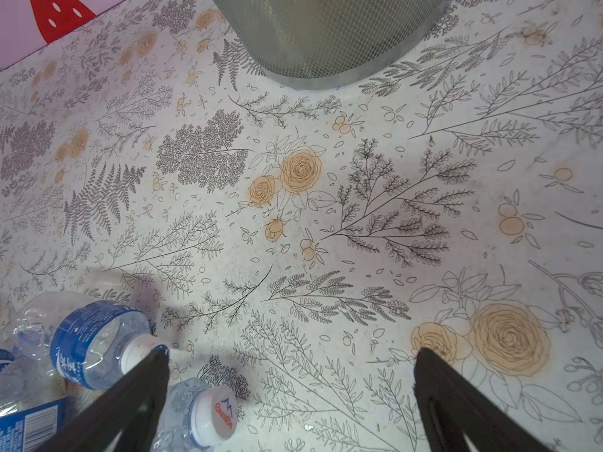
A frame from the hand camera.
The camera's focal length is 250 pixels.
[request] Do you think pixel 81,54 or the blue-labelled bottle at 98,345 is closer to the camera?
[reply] The blue-labelled bottle at 98,345.
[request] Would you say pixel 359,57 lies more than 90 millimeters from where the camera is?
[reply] Yes.
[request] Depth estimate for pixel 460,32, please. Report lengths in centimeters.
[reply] Approximately 20.8 centimeters.
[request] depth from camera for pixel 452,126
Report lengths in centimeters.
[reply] Approximately 19.6 centimeters.
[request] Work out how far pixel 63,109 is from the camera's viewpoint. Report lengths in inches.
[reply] Approximately 16.0 inches.
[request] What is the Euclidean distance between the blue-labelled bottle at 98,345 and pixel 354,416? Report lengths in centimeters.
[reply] Approximately 20.4 centimeters.
